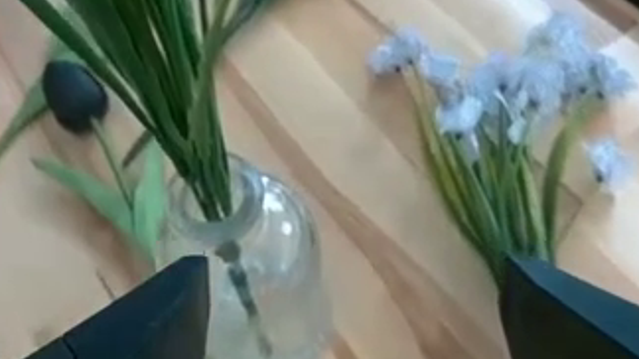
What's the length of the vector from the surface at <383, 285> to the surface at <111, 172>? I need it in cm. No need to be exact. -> The real-world distance between the surface at <383, 285> and the surface at <111, 172> is approximately 17 cm.
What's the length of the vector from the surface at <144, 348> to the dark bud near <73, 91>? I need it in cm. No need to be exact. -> The real-world distance between the surface at <144, 348> and the dark bud near <73, 91> is approximately 34 cm.
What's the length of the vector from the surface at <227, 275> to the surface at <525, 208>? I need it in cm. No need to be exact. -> The real-world distance between the surface at <227, 275> and the surface at <525, 208> is approximately 16 cm.
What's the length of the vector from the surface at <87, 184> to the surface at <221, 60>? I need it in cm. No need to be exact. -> The real-world distance between the surface at <87, 184> and the surface at <221, 60> is approximately 12 cm.
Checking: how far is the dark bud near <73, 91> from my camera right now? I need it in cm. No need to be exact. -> The camera sees the dark bud near <73, 91> at a depth of 38 cm.
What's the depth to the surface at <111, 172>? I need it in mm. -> Relative to the camera, the surface at <111, 172> sits at a depth of 374 mm.
